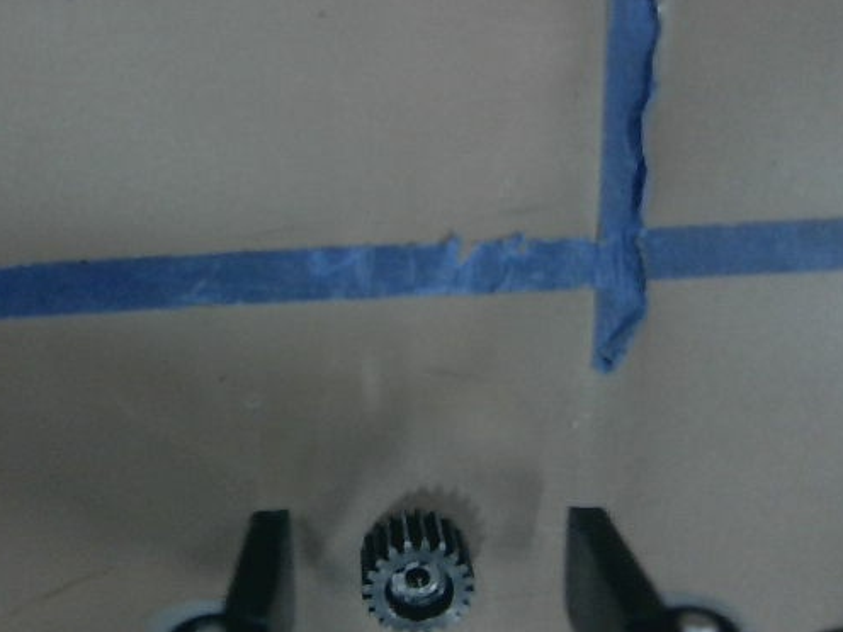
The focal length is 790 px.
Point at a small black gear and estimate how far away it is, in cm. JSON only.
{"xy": [417, 563], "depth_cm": 15.1}
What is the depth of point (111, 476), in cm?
15.2
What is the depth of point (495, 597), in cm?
16.3
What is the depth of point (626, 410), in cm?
15.3
